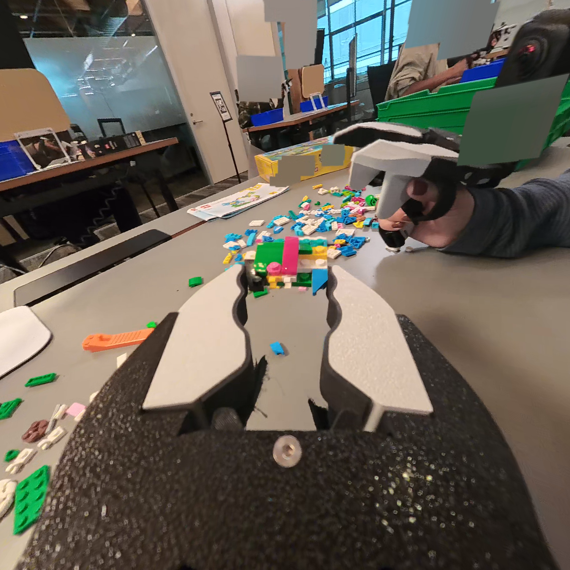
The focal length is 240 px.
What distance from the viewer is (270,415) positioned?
166mm

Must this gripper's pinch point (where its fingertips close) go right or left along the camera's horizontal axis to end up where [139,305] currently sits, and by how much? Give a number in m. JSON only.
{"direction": "left", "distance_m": 0.185}

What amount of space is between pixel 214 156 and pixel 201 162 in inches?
11.75

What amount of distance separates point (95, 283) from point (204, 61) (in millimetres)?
4590

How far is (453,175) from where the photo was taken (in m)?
0.18

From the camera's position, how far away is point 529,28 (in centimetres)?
17.1

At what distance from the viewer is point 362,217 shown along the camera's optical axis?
14.69 inches

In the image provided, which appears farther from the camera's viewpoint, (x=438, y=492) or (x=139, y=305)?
(x=139, y=305)

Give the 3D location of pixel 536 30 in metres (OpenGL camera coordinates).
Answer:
(0.176, 0.178, -0.168)

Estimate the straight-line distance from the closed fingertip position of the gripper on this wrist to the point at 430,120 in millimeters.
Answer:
525

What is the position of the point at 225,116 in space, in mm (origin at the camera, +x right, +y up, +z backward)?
(-725, 2052, -2912)

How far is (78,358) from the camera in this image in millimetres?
246

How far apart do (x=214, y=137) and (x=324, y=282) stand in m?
4.67

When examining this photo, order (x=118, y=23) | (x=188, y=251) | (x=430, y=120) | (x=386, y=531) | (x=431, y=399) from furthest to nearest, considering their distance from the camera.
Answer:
(x=118, y=23)
(x=430, y=120)
(x=188, y=251)
(x=431, y=399)
(x=386, y=531)

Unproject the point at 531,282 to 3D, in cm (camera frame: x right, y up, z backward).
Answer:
(22.3, 0.3, -21.6)

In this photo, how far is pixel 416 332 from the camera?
84 mm

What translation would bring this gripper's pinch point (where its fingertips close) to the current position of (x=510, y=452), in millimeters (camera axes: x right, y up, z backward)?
(50, -47, 90)

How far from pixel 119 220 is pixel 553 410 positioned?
230.3 cm

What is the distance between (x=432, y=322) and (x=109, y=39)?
4381mm

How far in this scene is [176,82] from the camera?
3.23 meters

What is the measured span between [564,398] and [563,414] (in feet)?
0.04

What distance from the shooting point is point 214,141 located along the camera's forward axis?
3.94 metres

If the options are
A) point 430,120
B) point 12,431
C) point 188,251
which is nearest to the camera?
point 12,431

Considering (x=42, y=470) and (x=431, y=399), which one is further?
(x=42, y=470)

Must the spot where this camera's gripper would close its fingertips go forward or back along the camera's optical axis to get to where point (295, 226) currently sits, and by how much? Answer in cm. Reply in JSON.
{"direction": "forward", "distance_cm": 24.7}

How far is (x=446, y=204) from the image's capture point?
199 mm

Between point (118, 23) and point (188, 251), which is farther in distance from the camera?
point (118, 23)
